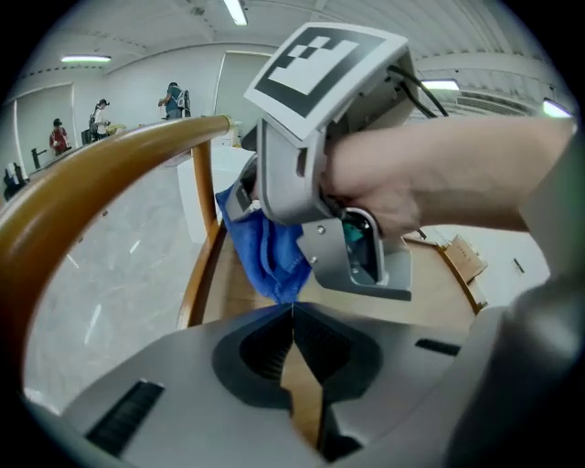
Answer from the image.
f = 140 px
the spot at pixel (356, 252) depth value (millimetres) ... 101
nearer the camera, the spot at pixel (366, 167) or the spot at pixel (174, 233) ... spot at pixel (366, 167)
closer: the spot at pixel (188, 153) or the spot at pixel (306, 238) ... spot at pixel (306, 238)
Euclidean distance the spot at pixel (306, 238) to the spot at pixel (260, 214) (millimetres) ... 53
the spot at pixel (260, 214) z-depth (millimetres) ... 131
